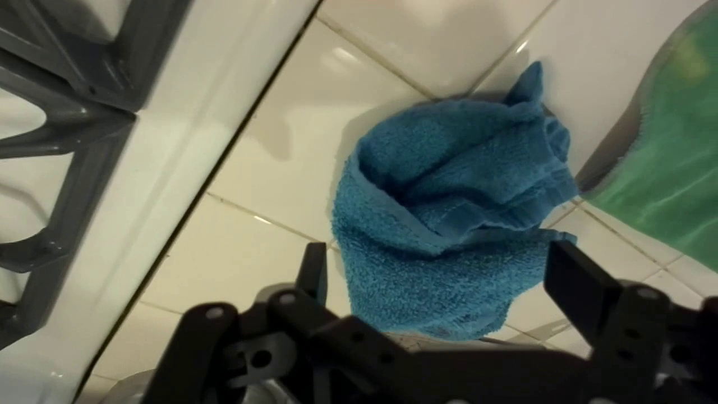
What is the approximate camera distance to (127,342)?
1.034 ft

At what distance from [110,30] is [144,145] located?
0.054m

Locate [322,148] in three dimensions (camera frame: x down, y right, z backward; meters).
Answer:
(-0.030, -0.021, -0.216)

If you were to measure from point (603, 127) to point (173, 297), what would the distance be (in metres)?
0.288

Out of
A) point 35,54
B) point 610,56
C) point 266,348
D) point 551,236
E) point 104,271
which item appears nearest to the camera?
point 266,348

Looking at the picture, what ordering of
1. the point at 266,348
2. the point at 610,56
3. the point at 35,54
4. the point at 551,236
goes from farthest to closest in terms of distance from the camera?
the point at 551,236
the point at 610,56
the point at 35,54
the point at 266,348

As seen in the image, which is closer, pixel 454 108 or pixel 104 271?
pixel 454 108

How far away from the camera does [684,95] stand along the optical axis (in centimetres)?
20.4

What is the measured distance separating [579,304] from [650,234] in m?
0.173

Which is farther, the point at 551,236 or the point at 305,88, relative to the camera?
the point at 551,236

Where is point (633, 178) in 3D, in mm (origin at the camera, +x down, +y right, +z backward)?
(-15, 153, -232)

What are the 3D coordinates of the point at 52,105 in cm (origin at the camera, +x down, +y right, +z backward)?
(-4.5, -13.8, -18.4)

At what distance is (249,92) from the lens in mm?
195

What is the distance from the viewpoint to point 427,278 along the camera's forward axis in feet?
0.701

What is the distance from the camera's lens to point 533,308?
0.330 meters

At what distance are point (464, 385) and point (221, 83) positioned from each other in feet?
0.553

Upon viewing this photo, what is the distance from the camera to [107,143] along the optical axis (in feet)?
0.663

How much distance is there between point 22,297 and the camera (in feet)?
0.914

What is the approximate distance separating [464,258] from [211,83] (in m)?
0.154

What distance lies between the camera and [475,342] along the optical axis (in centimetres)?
36.3

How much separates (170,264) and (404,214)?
0.160 m

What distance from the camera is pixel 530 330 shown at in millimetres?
352

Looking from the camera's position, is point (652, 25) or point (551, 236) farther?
point (551, 236)
